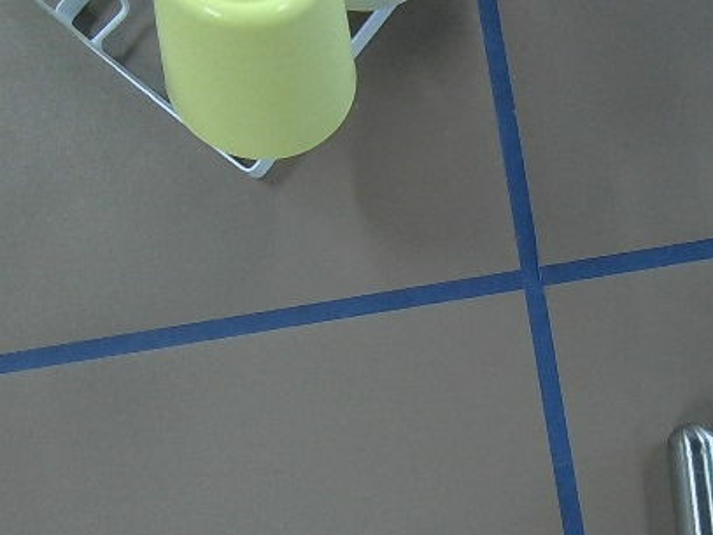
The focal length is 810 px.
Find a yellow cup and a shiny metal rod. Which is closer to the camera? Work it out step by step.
Yellow cup: pixel (249, 4), depth ≈ 25.1 cm
Shiny metal rod: pixel (696, 451), depth ≈ 37.9 cm
Depths: 25.1 < 37.9
Answer: yellow cup
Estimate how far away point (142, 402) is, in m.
0.407
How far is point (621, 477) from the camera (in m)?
0.396
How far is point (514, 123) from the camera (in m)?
0.406
